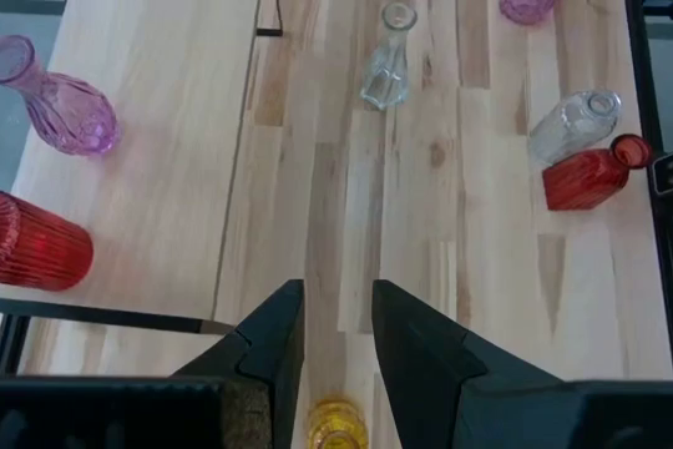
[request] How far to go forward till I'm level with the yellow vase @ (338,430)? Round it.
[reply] 16 centimetres
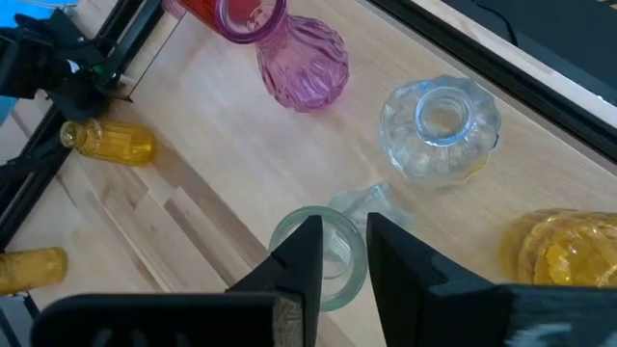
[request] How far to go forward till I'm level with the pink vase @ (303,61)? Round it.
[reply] 10 centimetres
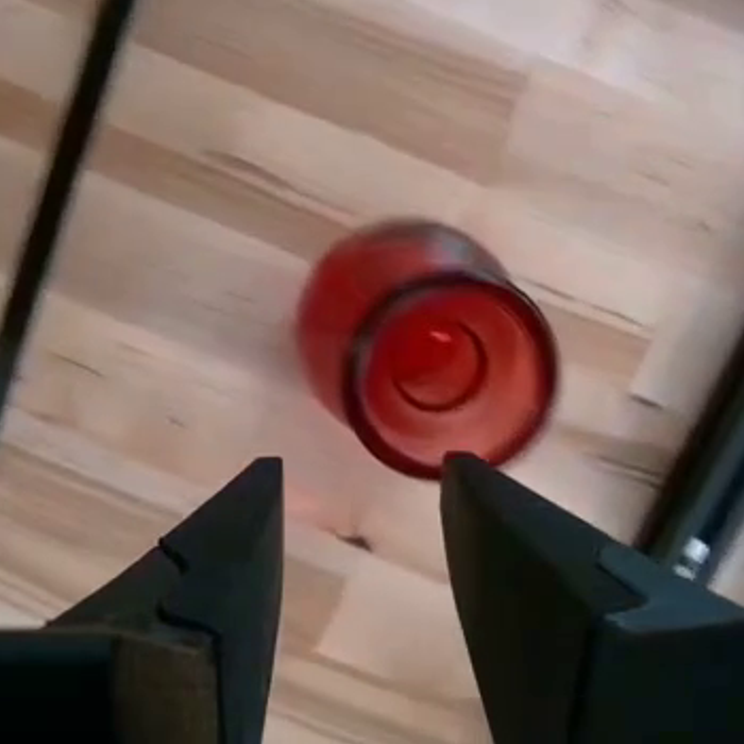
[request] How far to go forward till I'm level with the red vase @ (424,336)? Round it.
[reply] 4 centimetres
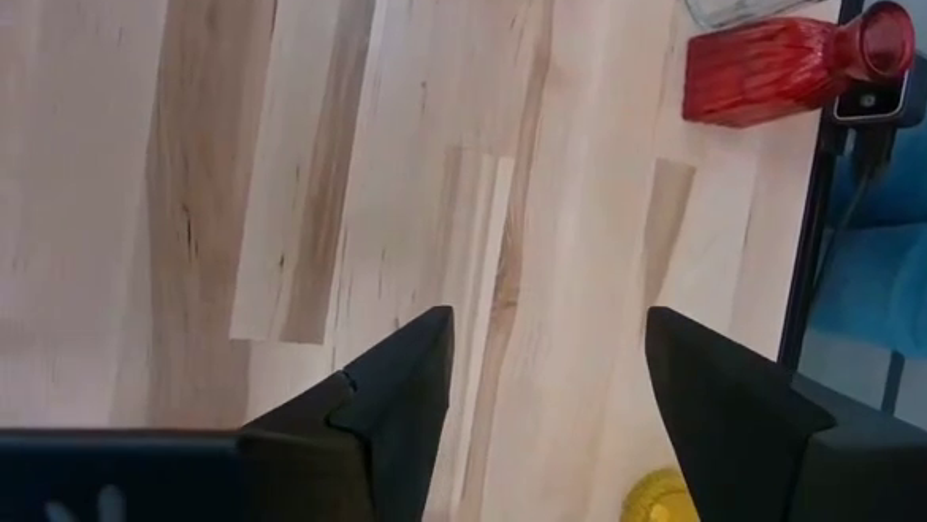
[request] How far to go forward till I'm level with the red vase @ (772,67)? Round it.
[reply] 19 centimetres
